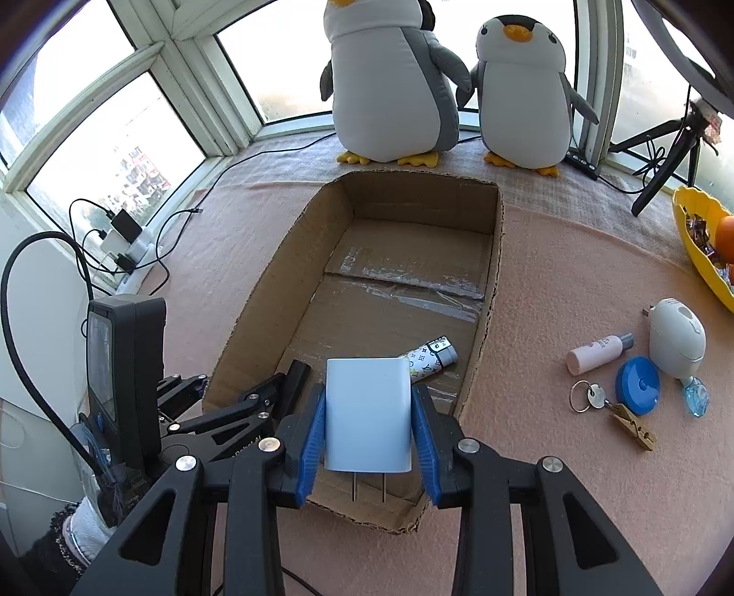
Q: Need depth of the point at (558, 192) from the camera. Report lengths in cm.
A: 26.4
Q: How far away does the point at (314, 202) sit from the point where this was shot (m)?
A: 0.249
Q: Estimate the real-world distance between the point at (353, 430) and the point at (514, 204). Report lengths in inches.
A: 11.5
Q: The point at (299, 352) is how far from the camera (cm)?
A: 24.5
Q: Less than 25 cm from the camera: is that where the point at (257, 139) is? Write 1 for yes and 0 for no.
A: 0
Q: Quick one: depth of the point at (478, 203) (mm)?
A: 223
